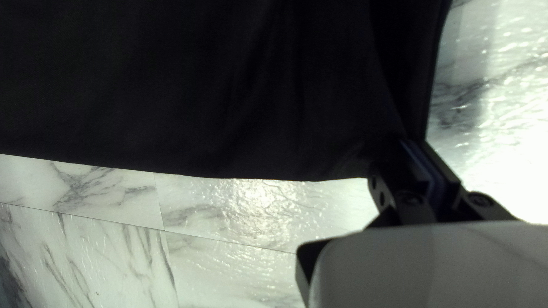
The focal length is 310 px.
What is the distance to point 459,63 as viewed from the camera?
0.16 meters

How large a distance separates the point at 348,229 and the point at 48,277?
365 mm

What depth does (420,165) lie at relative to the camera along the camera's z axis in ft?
0.41

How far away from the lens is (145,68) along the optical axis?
0.21 meters

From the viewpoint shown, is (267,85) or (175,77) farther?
(175,77)

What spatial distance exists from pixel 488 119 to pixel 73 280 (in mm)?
415

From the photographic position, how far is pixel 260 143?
19.8 cm

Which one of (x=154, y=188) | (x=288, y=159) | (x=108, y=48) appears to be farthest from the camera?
(x=154, y=188)

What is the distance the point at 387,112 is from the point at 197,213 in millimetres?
166

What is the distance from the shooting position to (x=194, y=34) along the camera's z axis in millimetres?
191

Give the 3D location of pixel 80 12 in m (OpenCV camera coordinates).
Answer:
(-0.139, -0.106, 0.220)

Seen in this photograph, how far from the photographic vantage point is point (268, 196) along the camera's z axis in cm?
22.3

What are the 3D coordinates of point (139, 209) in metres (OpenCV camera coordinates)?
(-0.120, 0.042, 0.273)

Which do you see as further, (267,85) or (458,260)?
(267,85)

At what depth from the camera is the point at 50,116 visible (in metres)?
0.26

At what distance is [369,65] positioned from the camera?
161 mm

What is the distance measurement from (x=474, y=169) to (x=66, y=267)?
1.313ft

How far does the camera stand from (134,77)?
21.8 centimetres

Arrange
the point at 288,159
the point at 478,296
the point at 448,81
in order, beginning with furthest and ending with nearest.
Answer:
the point at 288,159
the point at 448,81
the point at 478,296

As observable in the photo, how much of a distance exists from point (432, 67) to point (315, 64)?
0.06 metres

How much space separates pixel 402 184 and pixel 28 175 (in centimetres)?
35.0

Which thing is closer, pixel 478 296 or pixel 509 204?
pixel 478 296

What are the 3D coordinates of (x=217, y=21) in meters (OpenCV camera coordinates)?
(-0.035, -0.084, 0.184)
